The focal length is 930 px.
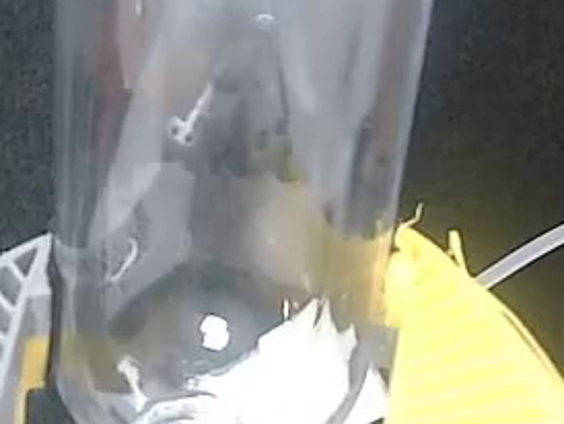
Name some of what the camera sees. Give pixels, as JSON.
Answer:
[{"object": "clear bottle", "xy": [252, 23]}]

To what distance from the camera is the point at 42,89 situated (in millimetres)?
176

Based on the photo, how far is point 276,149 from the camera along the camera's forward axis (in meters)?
0.107

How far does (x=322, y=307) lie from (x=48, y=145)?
84mm

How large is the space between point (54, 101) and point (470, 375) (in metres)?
0.099

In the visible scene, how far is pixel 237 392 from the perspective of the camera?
114 mm

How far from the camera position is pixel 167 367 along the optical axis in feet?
0.376

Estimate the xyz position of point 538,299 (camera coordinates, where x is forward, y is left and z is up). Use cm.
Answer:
(19.6, -5.1, -1.7)

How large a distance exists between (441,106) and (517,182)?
0.022 meters

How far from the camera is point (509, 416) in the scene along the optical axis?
10.1 cm

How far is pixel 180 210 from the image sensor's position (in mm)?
109

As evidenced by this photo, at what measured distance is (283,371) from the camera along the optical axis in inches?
4.53

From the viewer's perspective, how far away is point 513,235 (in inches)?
7.58

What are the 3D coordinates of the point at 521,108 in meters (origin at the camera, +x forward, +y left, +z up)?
(0.187, -0.046, 0.020)
